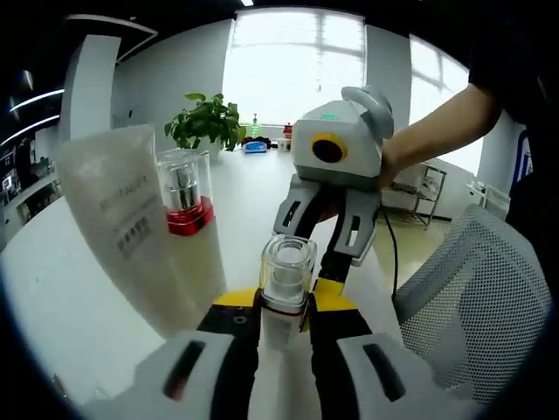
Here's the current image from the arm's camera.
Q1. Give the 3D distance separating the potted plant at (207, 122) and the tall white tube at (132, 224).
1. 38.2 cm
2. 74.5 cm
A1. 2.

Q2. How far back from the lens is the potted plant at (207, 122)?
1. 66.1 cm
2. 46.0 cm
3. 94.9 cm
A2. 1.

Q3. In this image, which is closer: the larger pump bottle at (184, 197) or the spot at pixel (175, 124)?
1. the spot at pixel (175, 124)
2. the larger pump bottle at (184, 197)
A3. 2.

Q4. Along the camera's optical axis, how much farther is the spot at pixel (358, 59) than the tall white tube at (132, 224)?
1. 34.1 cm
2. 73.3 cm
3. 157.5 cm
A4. 3.

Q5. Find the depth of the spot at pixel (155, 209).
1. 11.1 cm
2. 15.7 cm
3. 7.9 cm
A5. 3.

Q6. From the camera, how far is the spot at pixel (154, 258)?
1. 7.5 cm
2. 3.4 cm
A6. 1.

